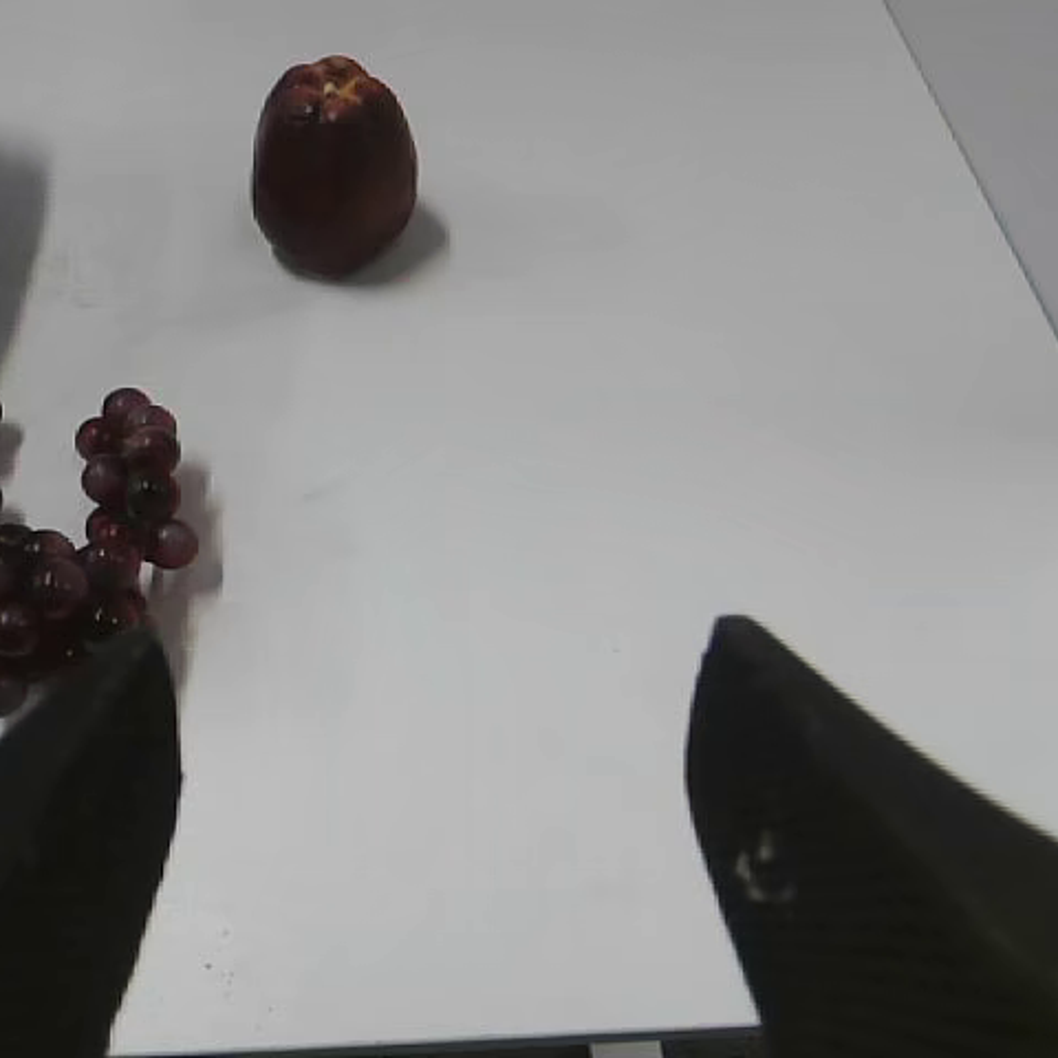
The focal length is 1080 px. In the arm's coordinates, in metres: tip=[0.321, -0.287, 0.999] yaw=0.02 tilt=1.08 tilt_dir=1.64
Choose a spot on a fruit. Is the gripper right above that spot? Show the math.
Fruit: pixel (336, 153)
Spot straight below the gripper: below the picture
Error right in the picture ≈ -0.052 m
Error up in the picture ≈ 0.338 m
Picture right, in the arm's axes = (cos(yaw), sin(yaw)) = (cos(0.02), sin(0.02)) = (1.000, 0.020)
Picture up, in the arm's axes = (-sin(yaw), cos(yaw)) = (-0.020, 1.000)
Move = error right × picture right + error up × picture up = -0.052 × (1.000, 0.020) + 0.338 × (-0.020, 1.000) = (-0.059, 0.337) m
Target = tip + move = (0.321, -0.287) + (-0.059, 0.337) = (0.262, 0.050) m
Length of the move = √((-0.059)² + 0.337²) = 0.342 m
Lined up (within 0.02 m)? 0.342 ≥ 0.02, so no
